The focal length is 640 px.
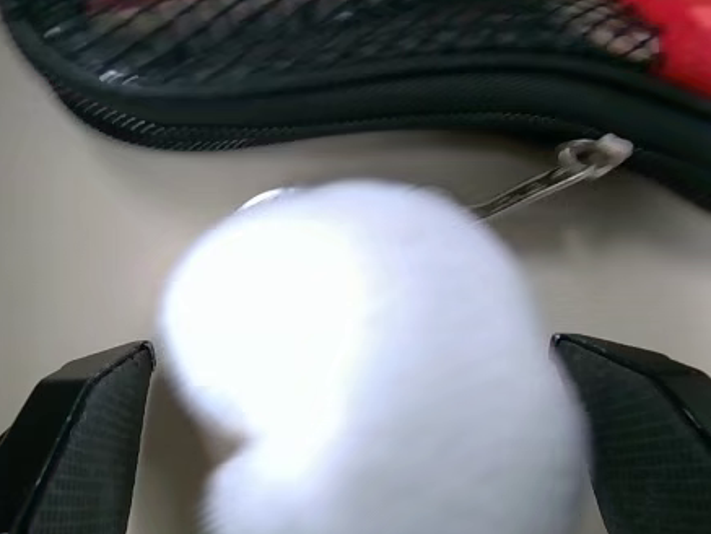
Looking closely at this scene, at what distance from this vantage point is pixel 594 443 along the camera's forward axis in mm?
91

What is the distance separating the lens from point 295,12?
11.3 centimetres

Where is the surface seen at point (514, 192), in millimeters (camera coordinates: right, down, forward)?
(29, -14, 124)

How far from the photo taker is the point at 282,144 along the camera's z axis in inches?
5.11

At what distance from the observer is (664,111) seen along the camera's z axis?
4.53 inches

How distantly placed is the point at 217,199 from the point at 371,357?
0.058 m

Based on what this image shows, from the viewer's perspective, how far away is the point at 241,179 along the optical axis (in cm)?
12.7

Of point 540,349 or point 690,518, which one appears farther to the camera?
point 540,349

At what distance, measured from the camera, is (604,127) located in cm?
11.6

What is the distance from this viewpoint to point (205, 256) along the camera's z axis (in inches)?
3.78

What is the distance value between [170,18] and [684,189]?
99mm

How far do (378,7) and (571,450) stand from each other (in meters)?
0.079

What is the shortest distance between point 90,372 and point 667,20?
0.112 meters

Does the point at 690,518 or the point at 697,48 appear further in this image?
the point at 697,48

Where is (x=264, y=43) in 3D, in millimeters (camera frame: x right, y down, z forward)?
(-16, -38, 111)

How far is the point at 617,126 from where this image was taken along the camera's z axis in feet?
0.379

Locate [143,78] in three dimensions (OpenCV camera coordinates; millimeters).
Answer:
(-36, -32, 107)

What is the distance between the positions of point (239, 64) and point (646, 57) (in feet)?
0.223

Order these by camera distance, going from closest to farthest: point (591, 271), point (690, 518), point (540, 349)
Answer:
1. point (690, 518)
2. point (540, 349)
3. point (591, 271)

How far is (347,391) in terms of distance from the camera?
7.8 cm

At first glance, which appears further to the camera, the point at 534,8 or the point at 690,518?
the point at 534,8

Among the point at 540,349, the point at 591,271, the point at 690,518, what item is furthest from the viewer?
the point at 591,271

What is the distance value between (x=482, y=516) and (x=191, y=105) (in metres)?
0.079
